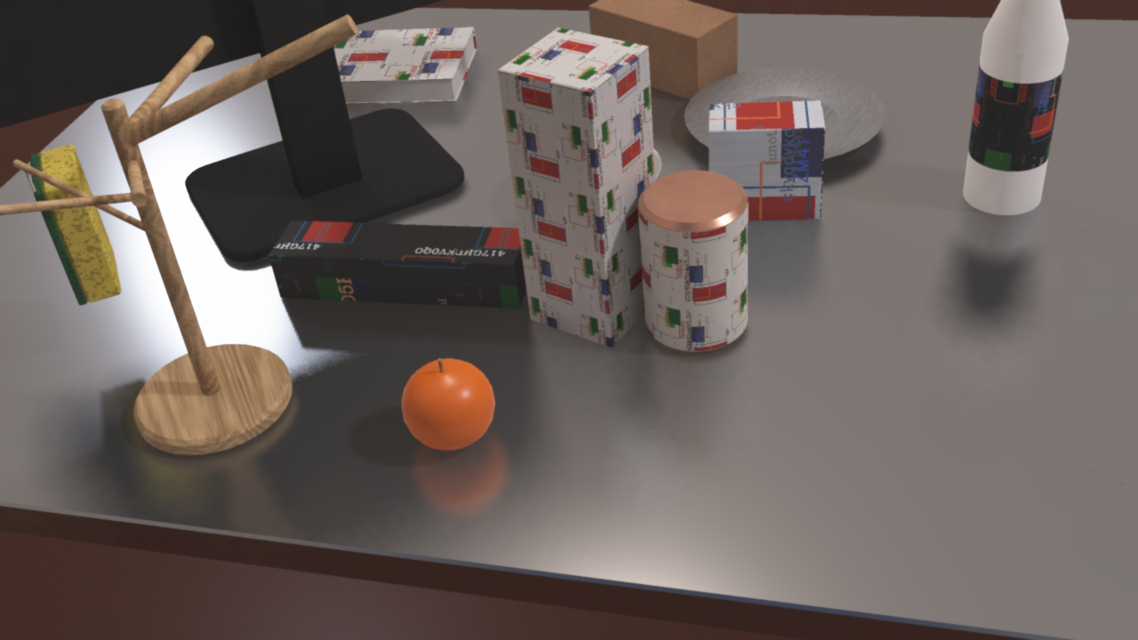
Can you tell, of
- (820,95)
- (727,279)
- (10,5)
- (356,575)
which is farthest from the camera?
(820,95)

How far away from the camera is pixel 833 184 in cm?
103.2

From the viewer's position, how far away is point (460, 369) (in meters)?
0.795

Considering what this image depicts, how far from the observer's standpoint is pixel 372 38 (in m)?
1.284

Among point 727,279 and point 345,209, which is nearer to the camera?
point 727,279

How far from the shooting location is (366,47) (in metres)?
1.268

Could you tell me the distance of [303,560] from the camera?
2.533 feet

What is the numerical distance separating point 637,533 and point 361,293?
32.6cm

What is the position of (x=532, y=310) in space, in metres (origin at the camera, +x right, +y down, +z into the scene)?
(-0.027, -0.007, 0.913)

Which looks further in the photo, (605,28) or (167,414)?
(605,28)

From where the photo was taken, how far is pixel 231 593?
182.6 centimetres

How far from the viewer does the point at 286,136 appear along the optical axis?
1.034 m

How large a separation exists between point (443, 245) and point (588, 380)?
6.46 inches

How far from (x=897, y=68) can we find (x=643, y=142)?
45.5 cm

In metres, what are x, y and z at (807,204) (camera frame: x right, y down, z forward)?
(0.191, -0.092, 0.985)

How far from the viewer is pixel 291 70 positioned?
3.289ft

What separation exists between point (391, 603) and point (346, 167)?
89.8 centimetres
